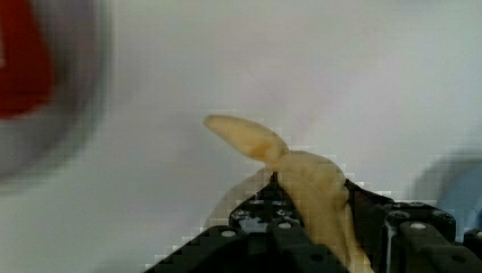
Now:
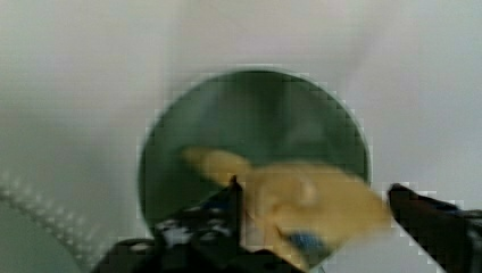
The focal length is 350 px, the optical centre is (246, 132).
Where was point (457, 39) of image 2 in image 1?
out of view
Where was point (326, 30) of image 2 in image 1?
out of view
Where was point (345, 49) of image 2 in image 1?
out of view
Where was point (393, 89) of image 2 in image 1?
out of view
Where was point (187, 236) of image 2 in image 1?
on the gripper
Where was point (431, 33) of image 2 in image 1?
out of view
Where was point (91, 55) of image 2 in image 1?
out of view
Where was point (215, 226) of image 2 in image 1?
on the gripper
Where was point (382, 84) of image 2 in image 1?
out of view
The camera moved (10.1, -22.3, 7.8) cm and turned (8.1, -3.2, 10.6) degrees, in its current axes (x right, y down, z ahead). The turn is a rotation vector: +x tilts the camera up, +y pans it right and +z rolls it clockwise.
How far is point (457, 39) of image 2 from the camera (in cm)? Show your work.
Same point in image 1: out of view, so can't triangulate
Estimated depth ≈ 23.9 cm
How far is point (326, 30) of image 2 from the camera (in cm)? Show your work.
Same point in image 1: out of view, so can't triangulate
Estimated depth ≈ 24.4 cm
